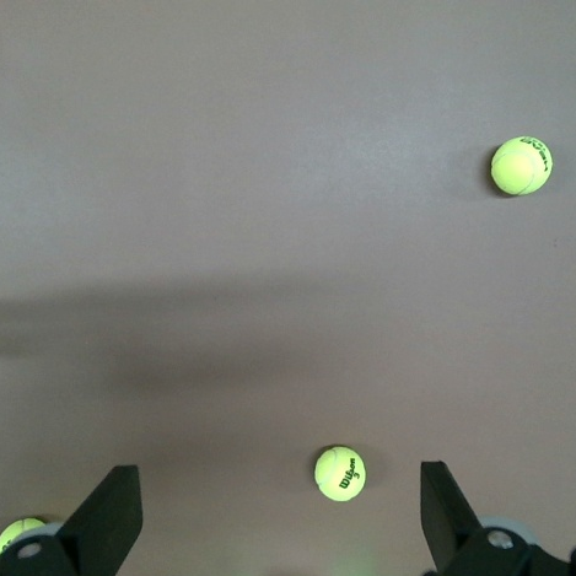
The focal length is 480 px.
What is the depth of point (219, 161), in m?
0.601
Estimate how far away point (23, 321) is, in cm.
64.5
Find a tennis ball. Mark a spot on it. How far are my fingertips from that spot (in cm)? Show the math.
Where the fingertips would meet: at (281, 469), depth ~ 16.4 cm
Tennis ball: at (521, 160), depth ~ 54.2 cm
Forward = object depth - fingertip depth = 54.2 - 16.4 = 37.8 cm
Right of the fingertips ~ 25.0 cm
Down from the fingertips ~ -21.6 cm
Distance = sqrt(forward**2 + right**2 + down**2) = sqrt(37.8**2 + 25.0**2 + (-21.6)**2) = 50.2 cm
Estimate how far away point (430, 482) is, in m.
0.146
